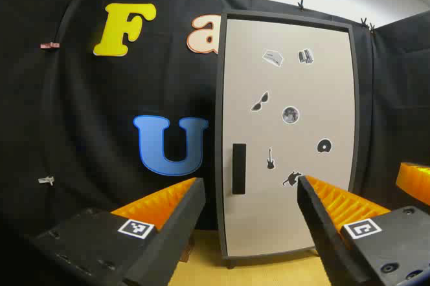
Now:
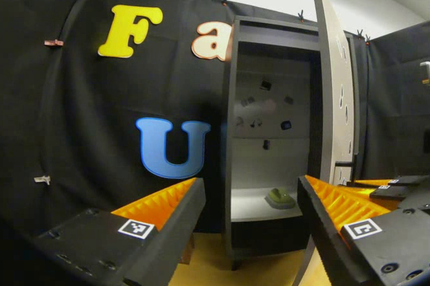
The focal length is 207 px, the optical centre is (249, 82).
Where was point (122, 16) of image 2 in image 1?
[115, 14]
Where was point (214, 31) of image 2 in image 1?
[210, 24]
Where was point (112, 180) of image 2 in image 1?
[113, 179]
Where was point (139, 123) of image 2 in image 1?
[136, 121]
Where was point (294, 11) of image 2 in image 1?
[294, 0]
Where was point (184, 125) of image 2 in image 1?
[182, 122]
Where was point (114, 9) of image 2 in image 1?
[108, 8]
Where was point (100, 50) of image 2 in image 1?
[95, 50]
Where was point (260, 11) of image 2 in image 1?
[258, 3]
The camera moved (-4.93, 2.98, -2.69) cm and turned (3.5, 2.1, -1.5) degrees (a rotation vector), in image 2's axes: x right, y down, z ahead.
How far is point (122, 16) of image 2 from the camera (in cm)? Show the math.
Match in image 1: (115, 14)
Lens distortion: too large to triangulate
Depth by eye ≈ 87.6 cm
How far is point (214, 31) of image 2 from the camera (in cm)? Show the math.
Match in image 1: (210, 24)
Lens distortion: too large to triangulate
Depth by eye ≈ 104.7 cm
